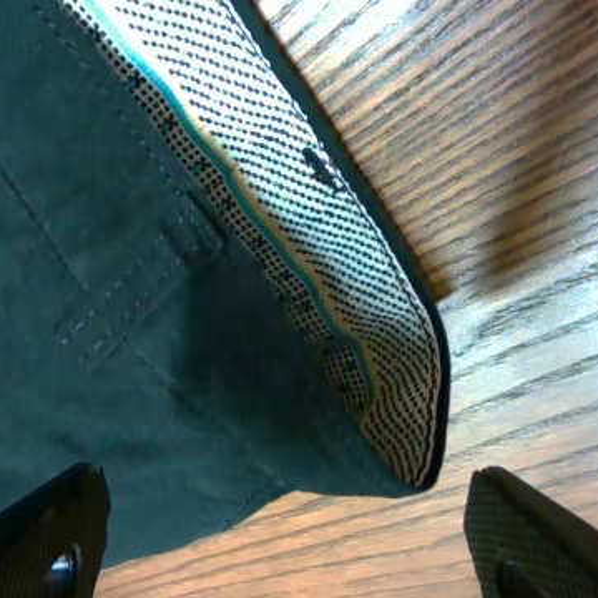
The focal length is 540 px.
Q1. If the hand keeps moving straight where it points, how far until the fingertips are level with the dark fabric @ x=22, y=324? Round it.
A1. About 0.06 m.

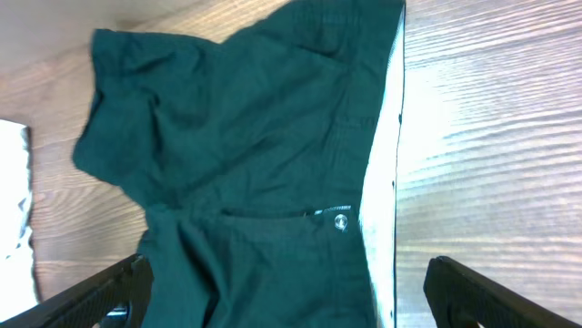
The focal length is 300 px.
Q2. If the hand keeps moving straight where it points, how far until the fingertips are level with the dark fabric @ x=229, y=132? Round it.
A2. About 0.30 m.

